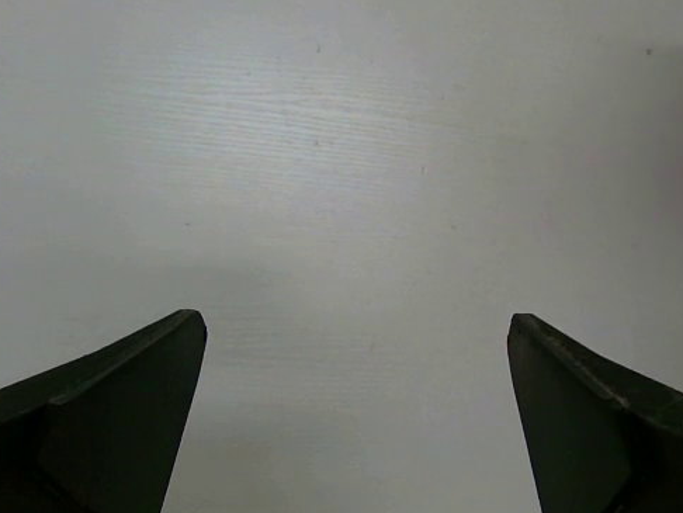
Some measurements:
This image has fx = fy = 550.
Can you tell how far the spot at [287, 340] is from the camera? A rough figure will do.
~434 mm
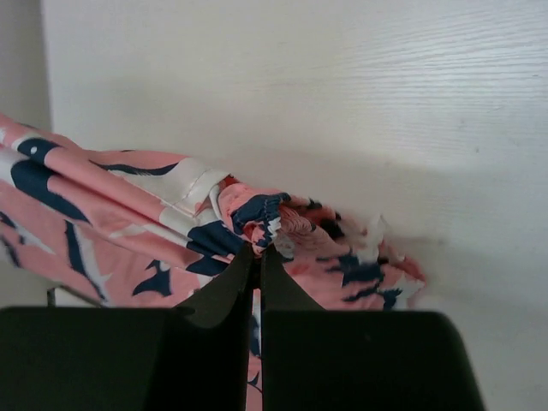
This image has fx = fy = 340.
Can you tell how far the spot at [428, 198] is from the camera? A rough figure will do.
~315 mm
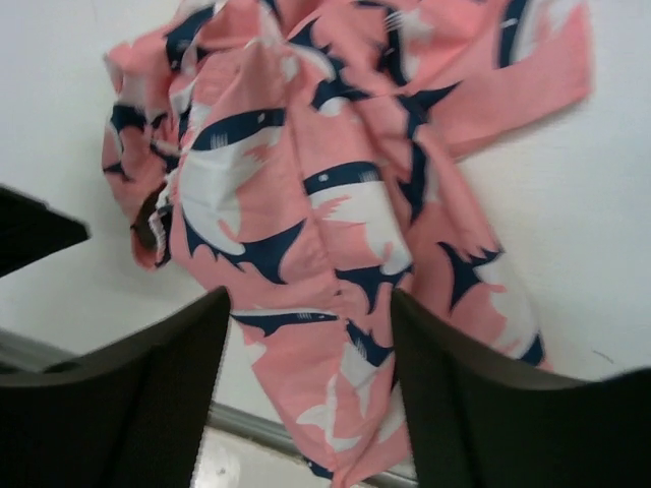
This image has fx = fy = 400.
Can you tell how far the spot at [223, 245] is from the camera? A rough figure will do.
~263 mm
